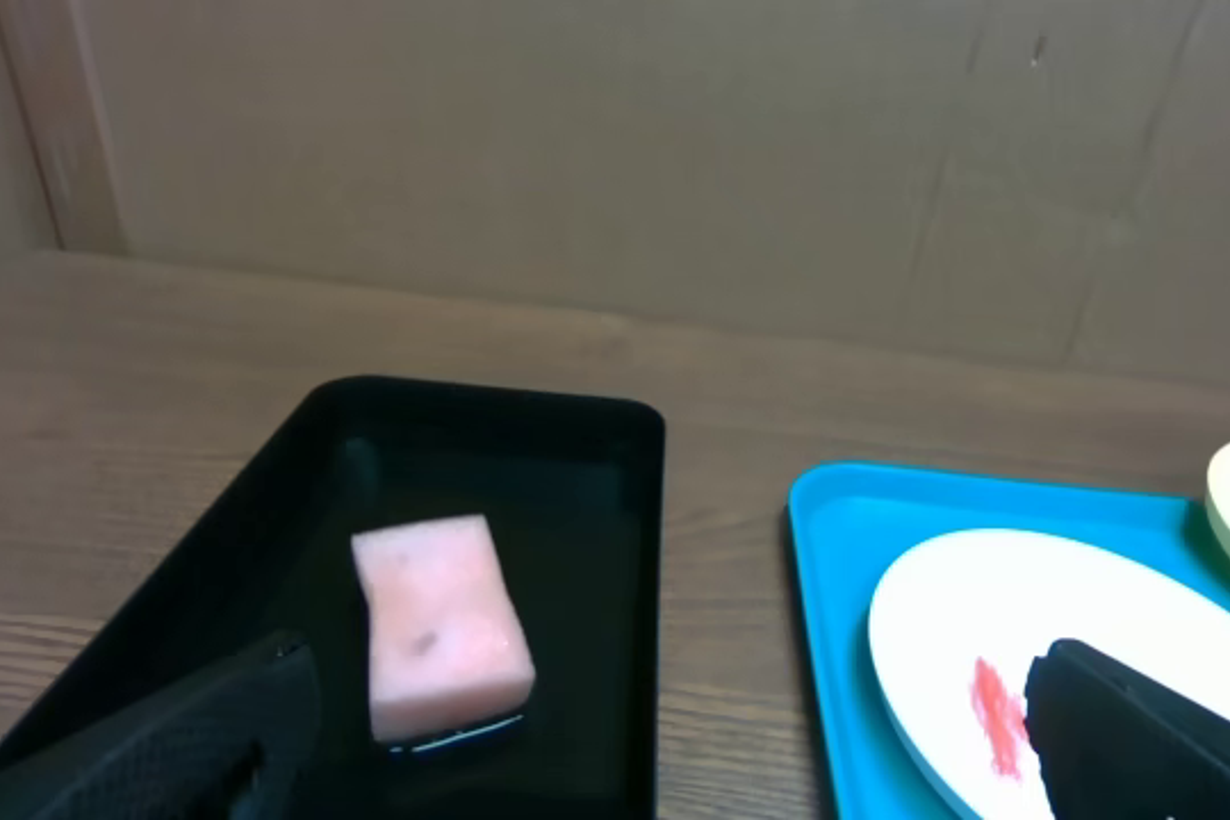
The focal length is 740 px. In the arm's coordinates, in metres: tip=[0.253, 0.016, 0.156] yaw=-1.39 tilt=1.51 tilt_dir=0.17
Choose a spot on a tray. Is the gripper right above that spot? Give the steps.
Tray: at (823, 593)
Going straight down, the gripper lands: below the picture
Error right in the picture ~ 0.091 m
Error up in the picture ~ 0.199 m
Picture right, in the arm's axes = (cos(yaw), sin(yaw)) = (cos(-1.39), sin(-1.39)) = (0.180, -0.984)
Picture up, in the arm's axes = (-sin(yaw), cos(yaw)) = (0.984, 0.180)
Move = error right * picture right + error up * picture up = 0.091 * (0.180, -0.984) + 0.199 * (0.984, 0.180) = (0.212, -0.054) m
New position = tip + move = (0.253, 0.016) + (0.212, -0.054) = (0.465, -0.038) m
Length of the move = sqrt(0.212**2 + (-0.054)**2) = 0.219 m
Lined up (within 0.02 m)? 0.219 >= 0.02, so no
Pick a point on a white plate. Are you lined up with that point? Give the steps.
White plate: at (1130, 638)
Going straight down, the gripper lands: below the picture
Error right in the picture ~ 0.232 m
Error up in the picture ~ 0.178 m
Picture right, in the arm's axes = (cos(yaw), sin(yaw)) = (cos(-1.39), sin(-1.39)) = (0.180, -0.984)
Picture up, in the arm's axes = (-sin(yaw), cos(yaw)) = (0.984, 0.180)
Move = error right * picture right + error up * picture up = 0.232 * (0.180, -0.984) + 0.178 * (0.984, 0.180) = (0.217, -0.196) m
New position = tip + move = (0.253, 0.016) + (0.217, -0.196) = (0.470, -0.180) m
Length of the move = sqrt(0.217**2 + (-0.196)**2) = 0.292 m
Lined up (within 0.02 m)? 0.292 >= 0.02, so no
